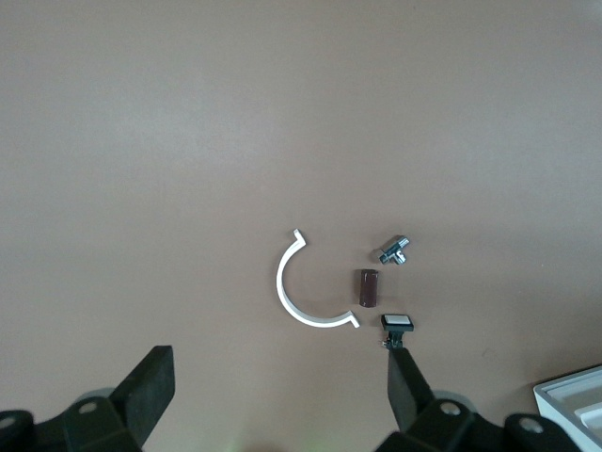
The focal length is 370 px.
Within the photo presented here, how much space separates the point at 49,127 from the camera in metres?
0.60

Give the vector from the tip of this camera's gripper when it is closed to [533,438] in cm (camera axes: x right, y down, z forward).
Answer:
(6.9, -0.9, -7.2)

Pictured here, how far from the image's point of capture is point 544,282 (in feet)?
2.11

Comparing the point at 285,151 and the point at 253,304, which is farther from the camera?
the point at 253,304

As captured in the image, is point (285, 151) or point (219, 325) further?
point (219, 325)

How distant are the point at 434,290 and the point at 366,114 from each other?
32.7 cm

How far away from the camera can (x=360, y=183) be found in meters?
0.62

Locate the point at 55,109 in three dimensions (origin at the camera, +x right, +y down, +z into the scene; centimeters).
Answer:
(-41.4, -20.0, 60.0)

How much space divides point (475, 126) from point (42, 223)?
0.76m

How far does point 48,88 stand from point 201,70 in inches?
10.08

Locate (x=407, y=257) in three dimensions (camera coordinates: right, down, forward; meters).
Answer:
(0.181, 0.048, 0.636)

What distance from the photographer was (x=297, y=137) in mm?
606

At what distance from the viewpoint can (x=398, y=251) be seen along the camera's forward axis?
0.62 m

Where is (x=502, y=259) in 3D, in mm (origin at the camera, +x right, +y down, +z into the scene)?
(349, 51, 636)

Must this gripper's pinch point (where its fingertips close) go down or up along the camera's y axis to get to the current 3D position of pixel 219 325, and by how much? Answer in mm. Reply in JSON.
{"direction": "down", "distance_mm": 110}

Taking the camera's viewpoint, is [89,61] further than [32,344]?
No

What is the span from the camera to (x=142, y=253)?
63.8cm

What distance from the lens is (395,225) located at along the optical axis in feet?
2.06

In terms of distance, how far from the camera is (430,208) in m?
0.62

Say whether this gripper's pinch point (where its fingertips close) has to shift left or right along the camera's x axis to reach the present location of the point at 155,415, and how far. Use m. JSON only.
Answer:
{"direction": "left", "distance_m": 0.044}

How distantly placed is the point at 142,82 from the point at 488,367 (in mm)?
786

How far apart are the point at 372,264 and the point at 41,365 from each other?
0.64m

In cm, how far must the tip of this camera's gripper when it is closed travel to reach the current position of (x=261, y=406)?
58.7

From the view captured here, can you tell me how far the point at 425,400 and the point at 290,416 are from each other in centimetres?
64.5

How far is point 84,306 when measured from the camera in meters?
0.65
